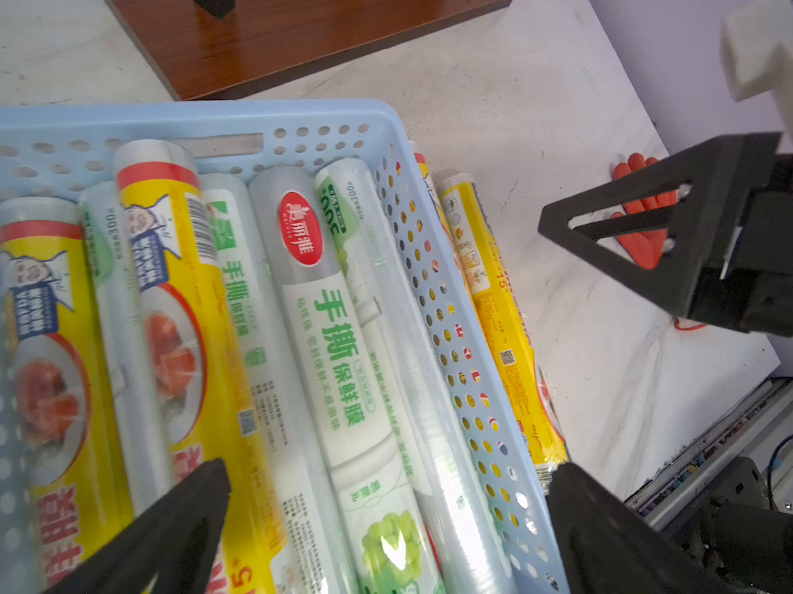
Relative to where the hand is now, is the light blue basket seen at column 2, row 153 left or right?
Answer:
left
How much more forward travel do the fingers need to be level with the light blue basket seen at column 2, row 153? Report lengths in cm. A rough figure will do. Spell it out.
Answer:
eleven centimetres
